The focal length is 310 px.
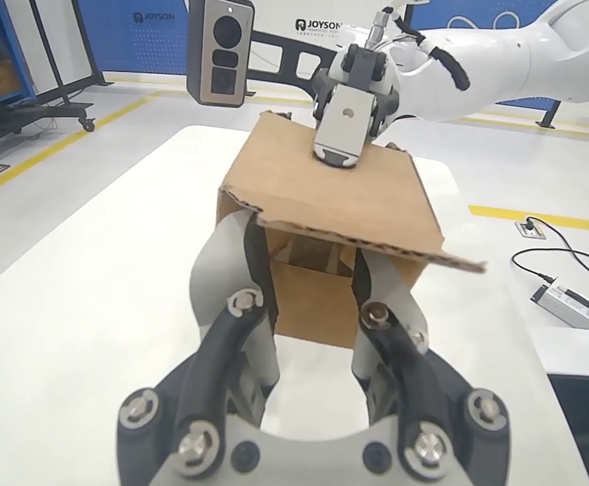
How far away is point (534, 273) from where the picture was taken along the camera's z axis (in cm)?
122.4

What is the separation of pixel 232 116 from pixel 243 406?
2.713 metres

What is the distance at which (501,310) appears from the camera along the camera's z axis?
1.138 ft

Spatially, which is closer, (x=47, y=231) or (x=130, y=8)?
(x=47, y=231)

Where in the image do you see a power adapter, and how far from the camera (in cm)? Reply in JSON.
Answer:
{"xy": [573, 308], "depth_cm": 99.5}

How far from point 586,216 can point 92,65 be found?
4252mm

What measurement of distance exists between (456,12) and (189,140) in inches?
106.25

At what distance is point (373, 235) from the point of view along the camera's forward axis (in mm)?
94

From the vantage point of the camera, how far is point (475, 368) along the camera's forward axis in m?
0.288

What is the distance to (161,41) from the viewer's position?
9.197 ft

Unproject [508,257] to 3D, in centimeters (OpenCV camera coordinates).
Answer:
(97.0, 6.5, 131.6)

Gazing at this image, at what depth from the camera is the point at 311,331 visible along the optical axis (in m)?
0.155

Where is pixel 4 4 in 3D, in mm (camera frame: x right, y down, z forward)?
(-2064, -1682, 2042)

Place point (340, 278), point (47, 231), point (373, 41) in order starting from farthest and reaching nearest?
point (47, 231)
point (373, 41)
point (340, 278)

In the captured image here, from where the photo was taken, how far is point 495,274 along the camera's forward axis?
15.54 inches

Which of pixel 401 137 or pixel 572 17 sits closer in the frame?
pixel 572 17

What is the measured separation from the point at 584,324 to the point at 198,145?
1351mm

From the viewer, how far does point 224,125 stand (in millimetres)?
2359

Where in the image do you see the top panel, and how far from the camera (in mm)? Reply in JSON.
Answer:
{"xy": [334, 196], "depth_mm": 112}
